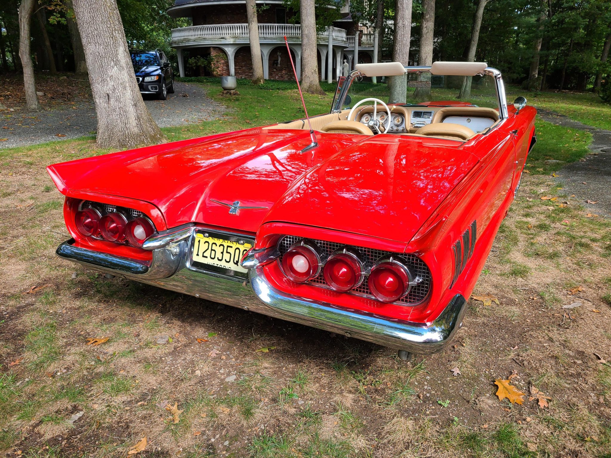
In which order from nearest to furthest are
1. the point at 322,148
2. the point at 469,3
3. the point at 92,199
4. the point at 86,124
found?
1. the point at 92,199
2. the point at 322,148
3. the point at 86,124
4. the point at 469,3

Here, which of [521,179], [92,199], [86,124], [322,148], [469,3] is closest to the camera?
[92,199]

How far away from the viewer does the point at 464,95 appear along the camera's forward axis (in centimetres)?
395

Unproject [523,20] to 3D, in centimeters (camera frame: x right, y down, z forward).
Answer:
(1162, -1114, 2194)

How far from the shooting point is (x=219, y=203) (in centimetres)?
210

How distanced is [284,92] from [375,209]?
1631 centimetres

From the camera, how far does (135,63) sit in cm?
1282

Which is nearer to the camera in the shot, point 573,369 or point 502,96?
point 573,369

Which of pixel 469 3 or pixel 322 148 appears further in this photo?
pixel 469 3

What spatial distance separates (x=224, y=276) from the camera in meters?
2.00

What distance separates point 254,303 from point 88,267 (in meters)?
1.10

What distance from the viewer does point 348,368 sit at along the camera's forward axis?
2148mm

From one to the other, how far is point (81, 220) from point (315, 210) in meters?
1.48

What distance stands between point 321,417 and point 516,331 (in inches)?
54.2

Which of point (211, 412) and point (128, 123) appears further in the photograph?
point (128, 123)

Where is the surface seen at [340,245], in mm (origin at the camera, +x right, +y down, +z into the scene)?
(150, 71, 1771)

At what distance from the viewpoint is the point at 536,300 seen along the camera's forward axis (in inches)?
111

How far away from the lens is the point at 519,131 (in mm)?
3633

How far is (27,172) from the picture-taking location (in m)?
5.84

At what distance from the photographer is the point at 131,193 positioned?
217cm

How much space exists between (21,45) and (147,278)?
926 centimetres

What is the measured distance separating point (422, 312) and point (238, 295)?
0.87m

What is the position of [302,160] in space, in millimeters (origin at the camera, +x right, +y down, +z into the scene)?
(-15, -415, 2494)
